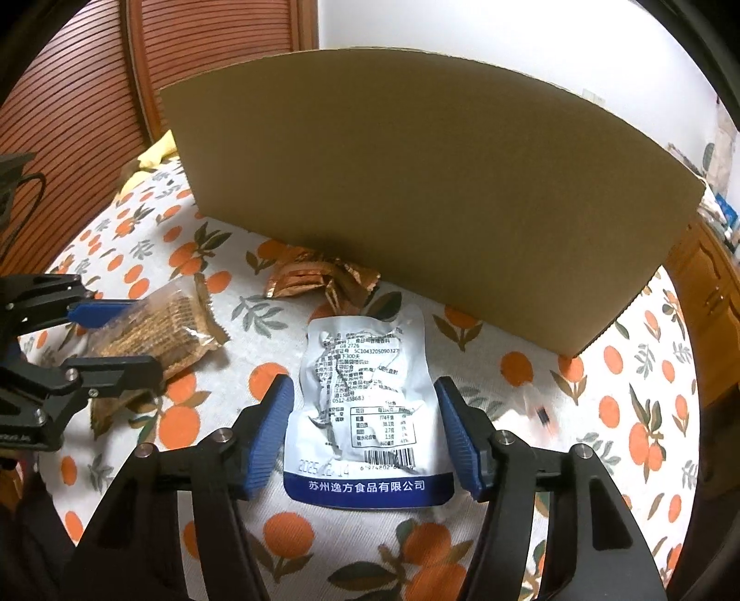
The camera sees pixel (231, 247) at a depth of 186 millimetres.
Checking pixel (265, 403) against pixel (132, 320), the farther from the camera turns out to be pixel (132, 320).
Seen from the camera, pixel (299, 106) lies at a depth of 98 millimetres.
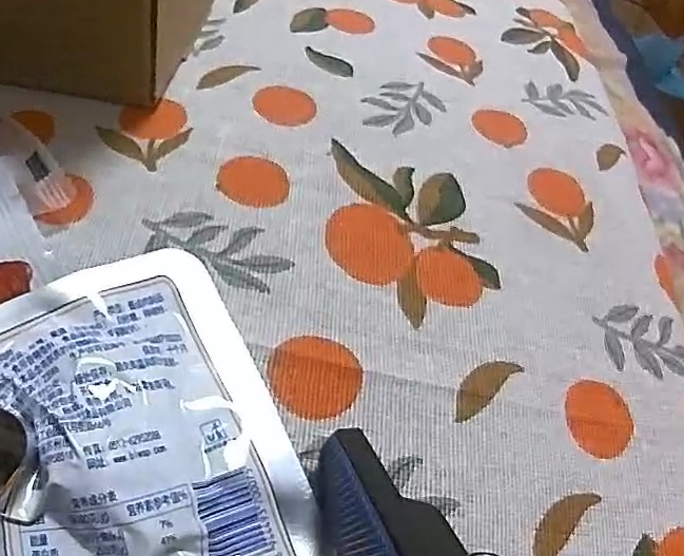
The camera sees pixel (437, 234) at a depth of 178 millimetres.
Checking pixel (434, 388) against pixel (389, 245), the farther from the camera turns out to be pixel (389, 245).
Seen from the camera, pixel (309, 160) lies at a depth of 186 millimetres.
